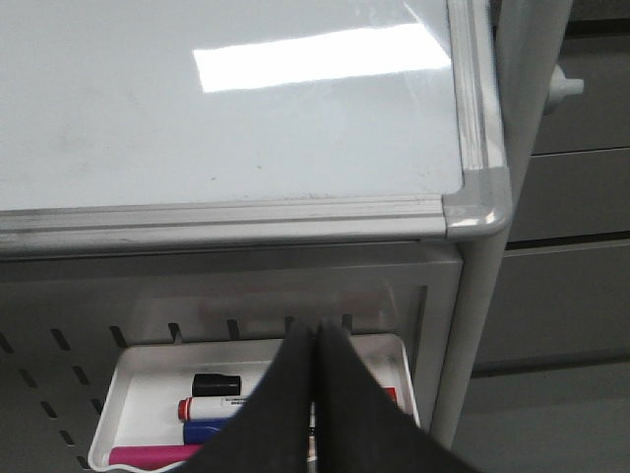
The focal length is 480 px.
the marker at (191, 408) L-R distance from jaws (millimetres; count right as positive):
-82
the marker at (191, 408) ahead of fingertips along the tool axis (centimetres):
16
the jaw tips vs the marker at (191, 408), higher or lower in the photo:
higher
